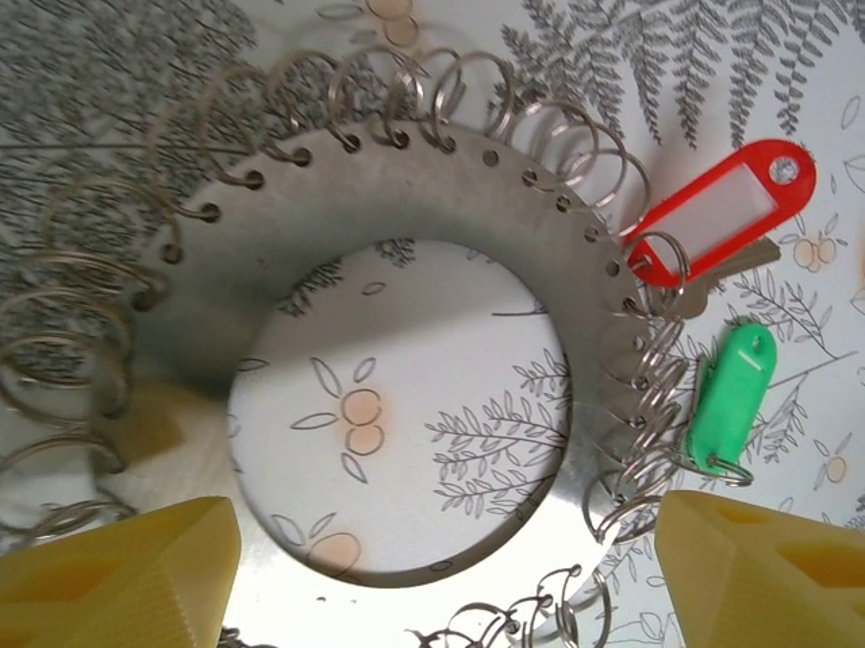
The red-tagged key or the green tag: which one is nearer the camera?
The red-tagged key.

The green tag, length end to end? Spell it out.
Five centimetres.

Any idea how far the green tag @ <737, 384> is from the red-tagged key @ <764, 182>? Spell it out.
Six centimetres.

